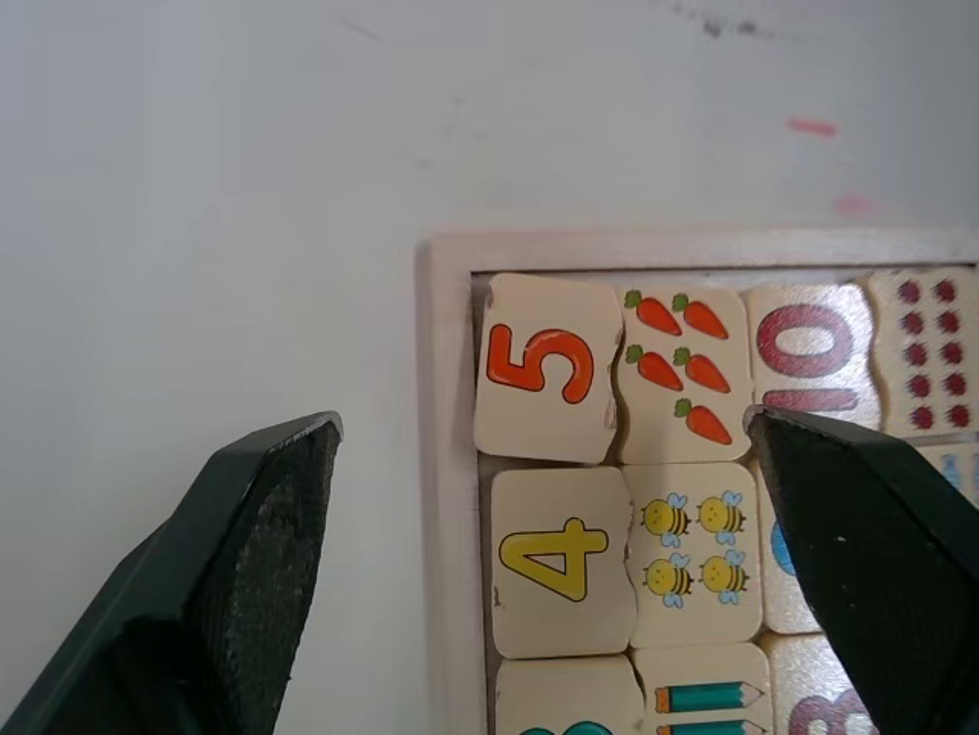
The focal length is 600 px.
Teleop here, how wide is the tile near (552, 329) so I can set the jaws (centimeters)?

2.7 cm.

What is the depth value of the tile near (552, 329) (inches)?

4.8 in.

